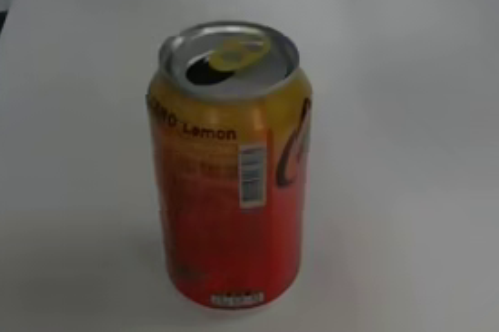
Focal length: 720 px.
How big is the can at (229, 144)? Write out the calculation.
Real size ~ 12.9 cm
Endpoints: (229, 22), (229, 309)
Apparent size = 309 - 22 = 287 px
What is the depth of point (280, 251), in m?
0.318
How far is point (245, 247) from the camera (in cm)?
30.3
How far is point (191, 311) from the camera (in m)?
0.338
